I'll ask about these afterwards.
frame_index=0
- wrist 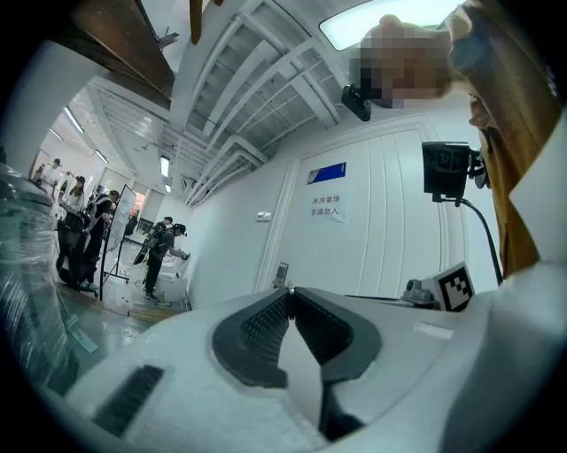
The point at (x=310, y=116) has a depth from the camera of 1.000 meters.
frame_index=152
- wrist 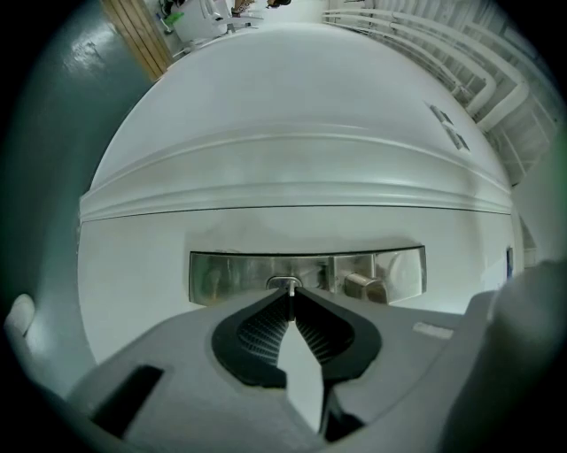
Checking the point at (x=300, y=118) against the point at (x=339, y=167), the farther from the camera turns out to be the point at (x=300, y=118).
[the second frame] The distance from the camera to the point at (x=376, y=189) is 0.154 meters.
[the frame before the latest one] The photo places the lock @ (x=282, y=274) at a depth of 0.833 meters.
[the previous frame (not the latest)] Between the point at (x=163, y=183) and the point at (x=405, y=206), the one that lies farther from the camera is the point at (x=163, y=183).
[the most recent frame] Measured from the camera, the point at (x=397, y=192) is 0.154 meters away.
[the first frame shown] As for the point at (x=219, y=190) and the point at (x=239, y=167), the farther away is the point at (x=219, y=190).
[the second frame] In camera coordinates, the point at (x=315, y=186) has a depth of 0.156 meters.
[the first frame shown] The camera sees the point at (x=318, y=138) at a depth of 1.046 meters.
